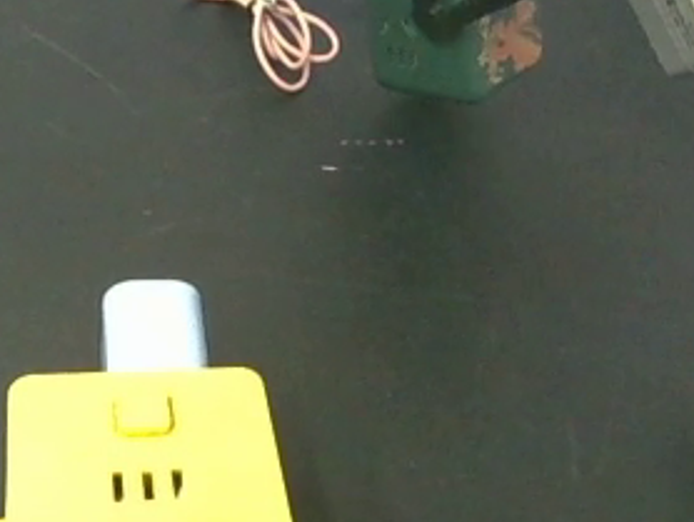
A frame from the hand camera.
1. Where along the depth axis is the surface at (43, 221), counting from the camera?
~37.6 centimetres
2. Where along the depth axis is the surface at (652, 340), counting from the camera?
~39.1 centimetres
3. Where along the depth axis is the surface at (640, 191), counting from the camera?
~45.7 centimetres
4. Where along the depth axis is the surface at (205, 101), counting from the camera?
~44.8 centimetres
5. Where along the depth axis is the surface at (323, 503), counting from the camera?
~31.1 centimetres
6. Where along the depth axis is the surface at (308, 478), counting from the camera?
~31.7 centimetres
